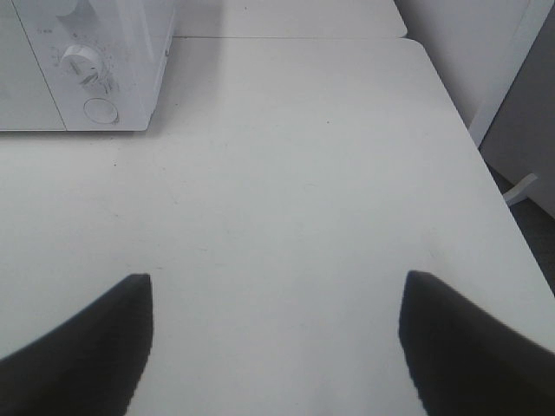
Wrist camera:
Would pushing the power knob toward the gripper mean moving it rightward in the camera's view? yes
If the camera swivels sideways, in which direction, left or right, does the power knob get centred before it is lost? left
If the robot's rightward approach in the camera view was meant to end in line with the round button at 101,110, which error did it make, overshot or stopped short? overshot
